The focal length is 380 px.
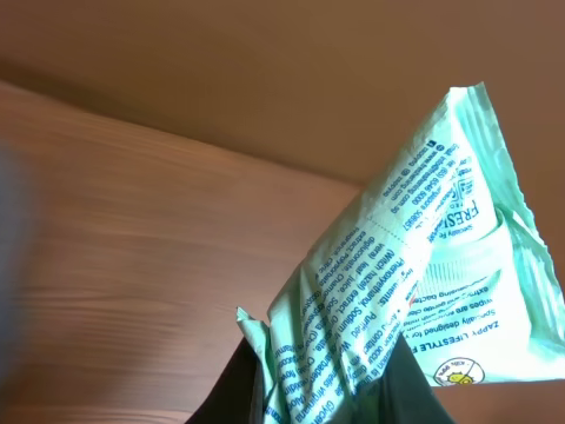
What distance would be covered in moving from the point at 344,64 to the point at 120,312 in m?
0.414

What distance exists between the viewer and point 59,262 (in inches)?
19.29

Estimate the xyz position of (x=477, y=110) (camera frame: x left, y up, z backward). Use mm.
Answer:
(-45, 24, -85)

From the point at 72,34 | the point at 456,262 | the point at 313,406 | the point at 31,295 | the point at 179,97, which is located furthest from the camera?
the point at 179,97

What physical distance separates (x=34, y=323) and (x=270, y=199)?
34.5 centimetres

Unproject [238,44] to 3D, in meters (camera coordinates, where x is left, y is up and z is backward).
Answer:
(0.053, 0.203, -0.468)

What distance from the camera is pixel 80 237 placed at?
1.671 feet

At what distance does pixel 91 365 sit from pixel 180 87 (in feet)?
1.220

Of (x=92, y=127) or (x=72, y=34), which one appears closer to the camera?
(x=72, y=34)

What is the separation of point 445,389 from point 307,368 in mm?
626

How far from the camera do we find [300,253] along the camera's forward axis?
0.600 metres

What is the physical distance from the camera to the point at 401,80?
0.473 m

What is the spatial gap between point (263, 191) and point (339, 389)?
22.19 inches

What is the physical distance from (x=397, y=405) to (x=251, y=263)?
51.7 centimetres

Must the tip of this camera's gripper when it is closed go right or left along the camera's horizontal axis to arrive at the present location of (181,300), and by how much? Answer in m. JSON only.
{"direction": "left", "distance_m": 0.138}

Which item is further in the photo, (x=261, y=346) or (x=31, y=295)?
(x=31, y=295)

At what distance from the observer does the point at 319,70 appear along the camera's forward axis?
18.90 inches

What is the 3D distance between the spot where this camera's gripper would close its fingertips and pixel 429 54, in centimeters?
43.5

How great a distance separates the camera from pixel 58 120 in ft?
1.850

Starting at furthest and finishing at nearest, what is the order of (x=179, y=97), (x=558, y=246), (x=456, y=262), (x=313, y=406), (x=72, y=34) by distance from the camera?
1. (x=558, y=246)
2. (x=179, y=97)
3. (x=72, y=34)
4. (x=456, y=262)
5. (x=313, y=406)

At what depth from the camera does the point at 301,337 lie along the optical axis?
7.5 centimetres

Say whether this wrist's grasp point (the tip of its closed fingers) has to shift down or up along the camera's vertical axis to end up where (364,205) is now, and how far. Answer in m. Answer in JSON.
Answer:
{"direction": "up", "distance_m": 0.036}

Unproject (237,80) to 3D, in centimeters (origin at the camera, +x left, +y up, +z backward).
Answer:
(6.0, 17.6, -51.9)

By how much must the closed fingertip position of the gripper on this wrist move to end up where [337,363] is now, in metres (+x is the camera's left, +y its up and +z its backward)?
(-0.004, 0.007, 0.026)

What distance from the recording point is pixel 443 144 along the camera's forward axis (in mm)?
81

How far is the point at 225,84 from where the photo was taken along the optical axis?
1.727ft

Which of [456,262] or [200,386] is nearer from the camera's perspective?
[456,262]
